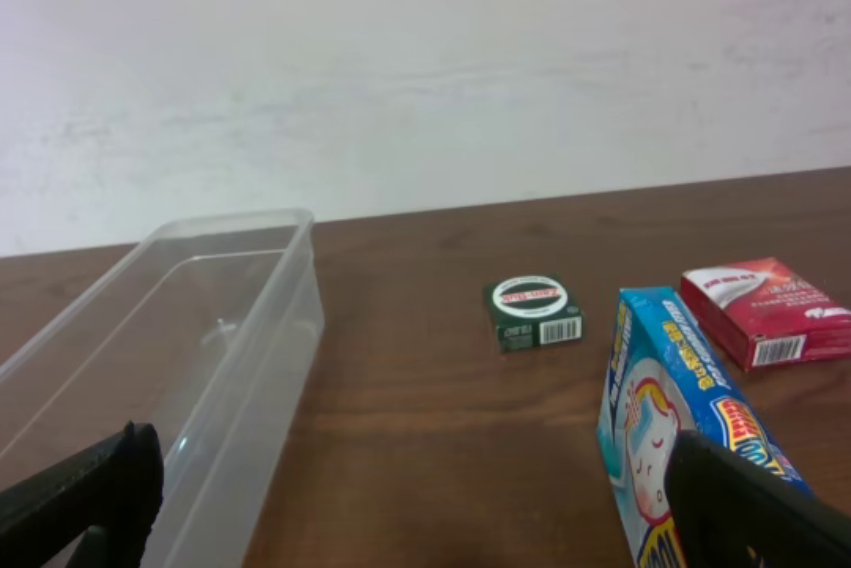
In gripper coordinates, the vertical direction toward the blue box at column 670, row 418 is down.
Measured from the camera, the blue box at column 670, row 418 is 19.5 centimetres away.
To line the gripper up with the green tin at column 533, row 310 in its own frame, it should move 8.6 centimetres right and 10.3 centimetres down.
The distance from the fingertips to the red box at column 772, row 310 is 32.6 centimetres.
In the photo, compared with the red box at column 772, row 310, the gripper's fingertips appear lower.
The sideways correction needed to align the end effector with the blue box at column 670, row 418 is 9.8 centimetres right.
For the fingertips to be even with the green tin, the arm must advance 26.1 centimetres.
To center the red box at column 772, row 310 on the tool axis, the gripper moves 22.9 centimetres right and 8.0 centimetres down.
